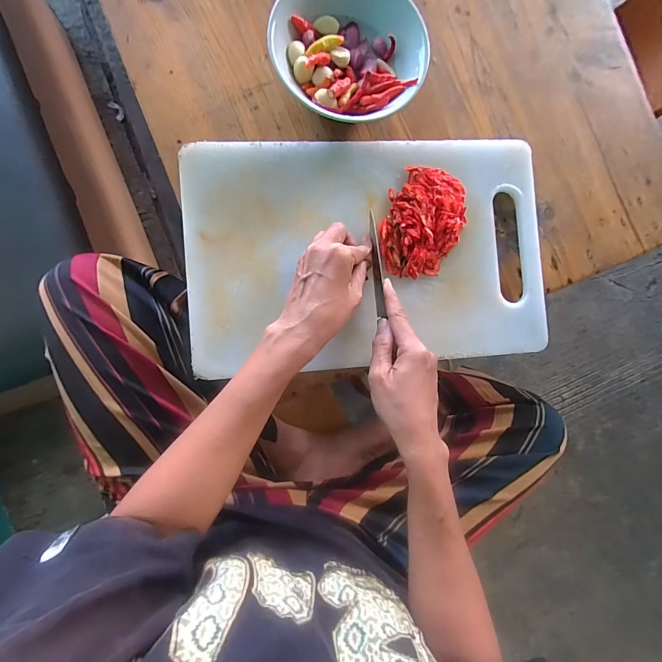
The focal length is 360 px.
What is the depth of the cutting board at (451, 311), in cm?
39.1
